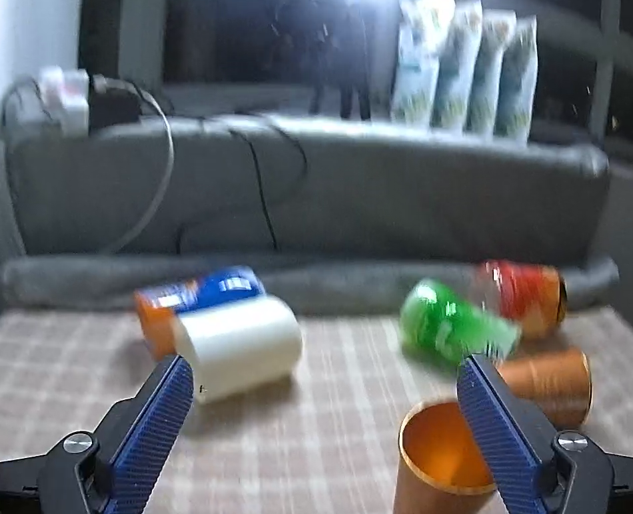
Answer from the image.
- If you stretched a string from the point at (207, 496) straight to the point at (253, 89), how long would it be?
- In the real scene, the point at (207, 496) and the point at (253, 89) are separated by 44.1 in, point to point.
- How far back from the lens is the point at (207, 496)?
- The point at (207, 496) lies at roughly 9.6 in from the camera.
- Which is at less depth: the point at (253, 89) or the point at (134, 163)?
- Of the two, the point at (253, 89) and the point at (134, 163), the one nearest the camera is the point at (134, 163).
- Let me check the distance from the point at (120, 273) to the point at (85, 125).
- The distance of the point at (120, 273) from the point at (85, 125) is about 6.8 in.
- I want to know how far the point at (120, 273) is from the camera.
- The scene depth at the point at (120, 273) is 16.8 in.
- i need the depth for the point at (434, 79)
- Relative to the camera, the point at (434, 79) sits at a depth of 23.0 in.
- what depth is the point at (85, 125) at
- The image puts the point at (85, 125) at a depth of 15.4 in.
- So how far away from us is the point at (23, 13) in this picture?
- The point at (23, 13) lies at roughly 16.0 in from the camera.
